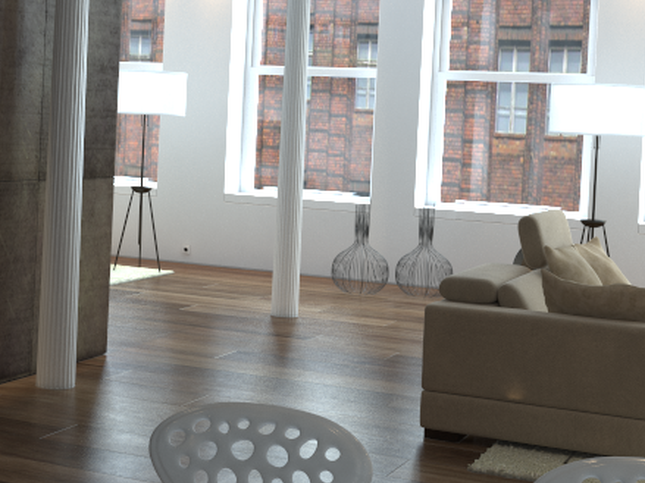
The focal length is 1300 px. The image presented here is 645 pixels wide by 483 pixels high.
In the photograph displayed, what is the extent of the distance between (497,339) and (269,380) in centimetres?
160

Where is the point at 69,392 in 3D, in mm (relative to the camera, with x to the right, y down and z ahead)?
(-1222, 731, 6286)

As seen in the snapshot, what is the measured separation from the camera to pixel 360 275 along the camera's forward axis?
37.5ft

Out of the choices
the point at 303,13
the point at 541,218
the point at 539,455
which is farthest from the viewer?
the point at 303,13

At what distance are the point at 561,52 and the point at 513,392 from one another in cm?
595

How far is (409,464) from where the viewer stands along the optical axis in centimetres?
537

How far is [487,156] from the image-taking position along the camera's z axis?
11296 millimetres

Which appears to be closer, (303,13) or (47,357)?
(47,357)

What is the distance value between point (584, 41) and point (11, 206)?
6.14m

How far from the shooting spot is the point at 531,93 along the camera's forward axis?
11120mm

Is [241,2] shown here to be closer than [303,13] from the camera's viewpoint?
No

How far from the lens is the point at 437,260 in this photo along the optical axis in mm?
11169

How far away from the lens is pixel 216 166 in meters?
11.8

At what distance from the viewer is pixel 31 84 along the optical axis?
6.38 m

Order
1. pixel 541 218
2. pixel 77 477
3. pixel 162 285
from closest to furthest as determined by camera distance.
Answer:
pixel 77 477
pixel 541 218
pixel 162 285

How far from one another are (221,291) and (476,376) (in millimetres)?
4758

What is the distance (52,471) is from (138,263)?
22.9ft

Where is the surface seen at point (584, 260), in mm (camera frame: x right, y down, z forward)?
(1282, 88, 6583)

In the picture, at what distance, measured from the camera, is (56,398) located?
6141 millimetres

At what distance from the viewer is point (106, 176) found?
7165mm

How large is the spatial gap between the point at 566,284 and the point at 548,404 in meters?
0.51

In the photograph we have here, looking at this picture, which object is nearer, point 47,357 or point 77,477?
point 77,477

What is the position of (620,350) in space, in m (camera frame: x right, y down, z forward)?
(1.21, 0.44, 5.48)
